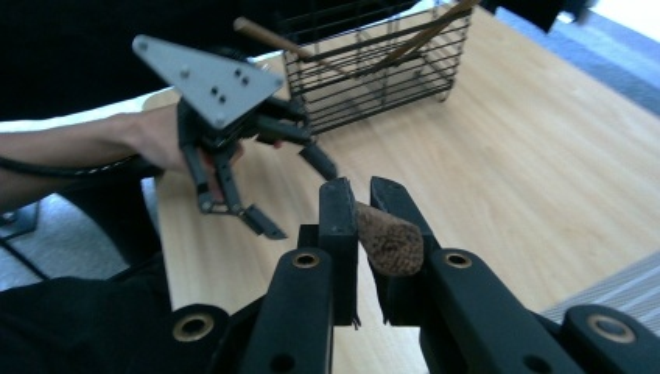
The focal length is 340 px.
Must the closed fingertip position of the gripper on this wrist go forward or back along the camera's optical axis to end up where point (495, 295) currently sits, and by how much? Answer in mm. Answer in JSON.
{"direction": "back", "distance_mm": 52}

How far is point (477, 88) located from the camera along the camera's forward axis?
476 millimetres

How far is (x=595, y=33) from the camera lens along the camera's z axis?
5.341ft

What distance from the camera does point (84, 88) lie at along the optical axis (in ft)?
3.827

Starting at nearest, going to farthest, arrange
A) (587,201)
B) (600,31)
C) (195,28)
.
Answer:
(587,201)
(195,28)
(600,31)

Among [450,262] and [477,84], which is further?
[477,84]

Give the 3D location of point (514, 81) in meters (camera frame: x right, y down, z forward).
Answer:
(0.263, -0.148, 0.478)

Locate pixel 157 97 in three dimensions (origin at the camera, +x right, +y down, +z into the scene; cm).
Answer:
(-26.4, -13.7, 51.9)

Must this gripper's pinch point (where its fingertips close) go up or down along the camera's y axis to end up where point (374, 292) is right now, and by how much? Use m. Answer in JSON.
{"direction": "down", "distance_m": 0.092}

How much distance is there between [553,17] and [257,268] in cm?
150.0

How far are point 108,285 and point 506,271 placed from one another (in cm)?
42.5

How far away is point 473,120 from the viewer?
0.438 m

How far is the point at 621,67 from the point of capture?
145.7 centimetres

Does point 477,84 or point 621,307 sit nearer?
point 621,307

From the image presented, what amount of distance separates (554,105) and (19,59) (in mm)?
1397

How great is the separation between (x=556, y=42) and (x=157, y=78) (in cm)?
178.0

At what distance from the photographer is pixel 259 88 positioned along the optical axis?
0.809 ft

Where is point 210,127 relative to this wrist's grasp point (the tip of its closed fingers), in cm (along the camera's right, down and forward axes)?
(-9.9, -5.2, 14.6)

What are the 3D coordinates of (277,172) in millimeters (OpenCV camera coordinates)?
(-62, -17, 412)

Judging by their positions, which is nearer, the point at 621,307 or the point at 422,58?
the point at 621,307

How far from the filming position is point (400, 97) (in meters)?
0.474

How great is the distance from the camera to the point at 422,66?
0.505 m

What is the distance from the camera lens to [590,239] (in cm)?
32.8

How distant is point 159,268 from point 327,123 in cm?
28.9

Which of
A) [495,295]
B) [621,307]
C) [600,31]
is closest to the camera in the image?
[495,295]

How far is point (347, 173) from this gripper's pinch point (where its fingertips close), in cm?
29.0
